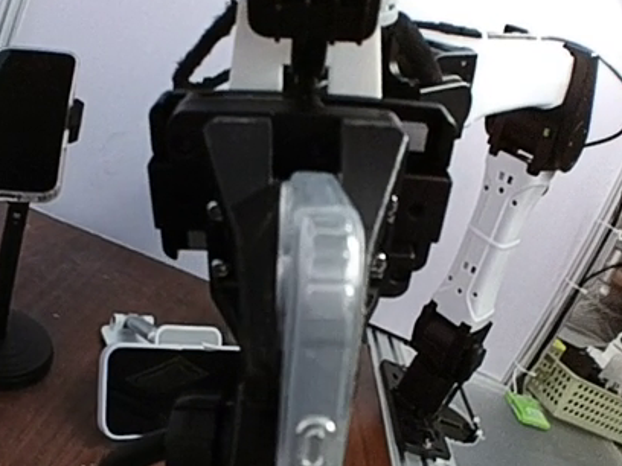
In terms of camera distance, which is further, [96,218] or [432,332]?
[96,218]

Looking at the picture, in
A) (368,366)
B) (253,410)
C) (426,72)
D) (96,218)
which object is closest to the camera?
(253,410)

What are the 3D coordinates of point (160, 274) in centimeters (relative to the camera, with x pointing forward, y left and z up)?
(68.2, 20.6, -5.6)

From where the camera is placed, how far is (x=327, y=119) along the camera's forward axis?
14.8 cm

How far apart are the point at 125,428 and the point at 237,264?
303 mm

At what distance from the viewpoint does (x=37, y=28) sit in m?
0.70

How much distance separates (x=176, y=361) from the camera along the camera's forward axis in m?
0.39

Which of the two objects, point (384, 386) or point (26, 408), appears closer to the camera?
point (26, 408)

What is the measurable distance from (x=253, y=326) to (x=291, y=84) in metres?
0.09

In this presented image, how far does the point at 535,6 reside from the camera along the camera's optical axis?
0.69 meters

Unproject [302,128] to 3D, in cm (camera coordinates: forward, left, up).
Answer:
(14.8, 0.2, 3.0)

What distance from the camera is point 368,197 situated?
129 mm

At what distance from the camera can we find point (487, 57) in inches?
12.24

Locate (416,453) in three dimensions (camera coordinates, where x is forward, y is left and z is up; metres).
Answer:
(0.528, -0.122, -0.242)

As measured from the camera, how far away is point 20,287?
1.642 feet

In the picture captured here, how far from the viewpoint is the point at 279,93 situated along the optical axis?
0.16 meters

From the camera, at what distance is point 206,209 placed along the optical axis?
175 millimetres

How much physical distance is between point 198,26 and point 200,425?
2.315ft

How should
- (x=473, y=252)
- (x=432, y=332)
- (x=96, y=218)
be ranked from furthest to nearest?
(x=96, y=218)
(x=432, y=332)
(x=473, y=252)

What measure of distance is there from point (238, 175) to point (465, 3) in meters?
0.70

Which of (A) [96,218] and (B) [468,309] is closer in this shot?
(B) [468,309]

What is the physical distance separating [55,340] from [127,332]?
7.4cm

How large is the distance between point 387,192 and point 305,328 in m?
0.07
